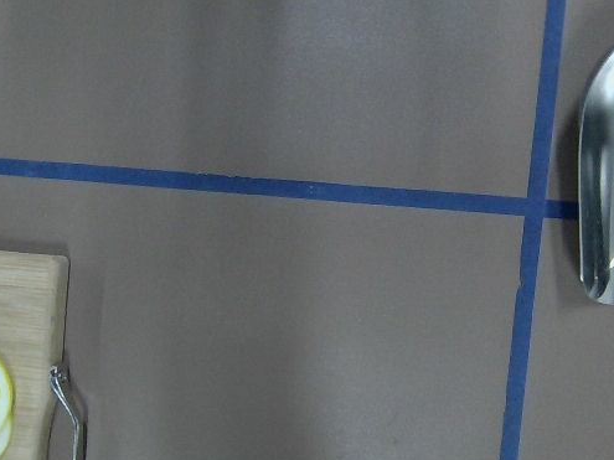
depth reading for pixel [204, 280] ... 32.9 centimeters
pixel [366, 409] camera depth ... 32.6 centimeters
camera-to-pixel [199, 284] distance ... 33.0 centimeters
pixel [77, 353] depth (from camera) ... 33.1 centimeters
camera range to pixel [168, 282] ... 33.0 centimeters
